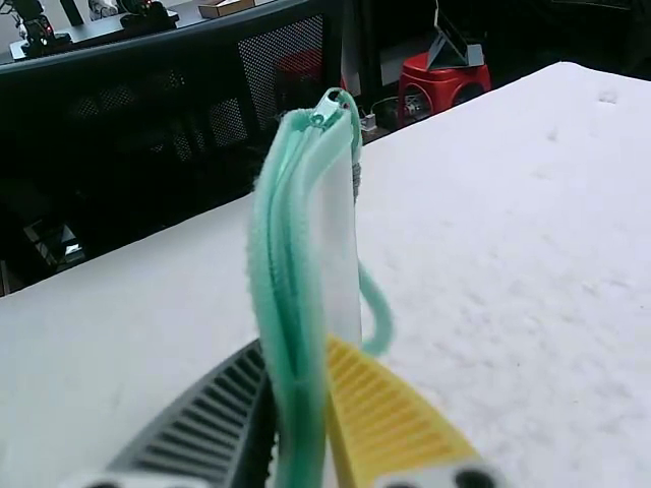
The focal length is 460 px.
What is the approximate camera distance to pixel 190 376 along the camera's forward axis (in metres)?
0.346

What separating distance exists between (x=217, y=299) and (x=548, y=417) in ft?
0.892

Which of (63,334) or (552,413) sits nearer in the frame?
(552,413)

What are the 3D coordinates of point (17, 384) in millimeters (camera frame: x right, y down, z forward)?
(-249, 112, 370)

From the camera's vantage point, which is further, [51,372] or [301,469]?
[51,372]

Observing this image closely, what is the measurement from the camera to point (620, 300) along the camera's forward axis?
1.093 ft

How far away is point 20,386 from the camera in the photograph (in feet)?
1.206

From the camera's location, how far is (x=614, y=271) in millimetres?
356

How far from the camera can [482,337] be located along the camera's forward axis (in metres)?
0.329

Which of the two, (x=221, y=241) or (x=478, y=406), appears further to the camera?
(x=221, y=241)

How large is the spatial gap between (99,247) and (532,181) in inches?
23.02

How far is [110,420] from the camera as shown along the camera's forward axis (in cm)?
32.8

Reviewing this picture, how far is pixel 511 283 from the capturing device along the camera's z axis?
364 mm

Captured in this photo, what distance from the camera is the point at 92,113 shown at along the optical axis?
532mm

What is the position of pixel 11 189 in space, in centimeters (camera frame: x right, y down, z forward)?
(-39.7, -7.1, 58.0)

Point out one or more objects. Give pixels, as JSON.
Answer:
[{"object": "red stool", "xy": [444, 76]}]

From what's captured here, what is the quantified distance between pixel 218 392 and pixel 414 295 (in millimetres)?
282

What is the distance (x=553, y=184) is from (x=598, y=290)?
14.8cm
